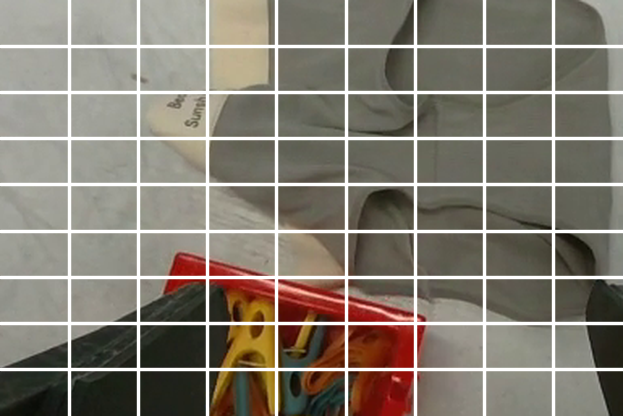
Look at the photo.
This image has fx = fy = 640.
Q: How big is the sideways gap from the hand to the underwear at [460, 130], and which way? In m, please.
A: Right: 0.03 meters
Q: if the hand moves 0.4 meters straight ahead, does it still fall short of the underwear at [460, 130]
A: No
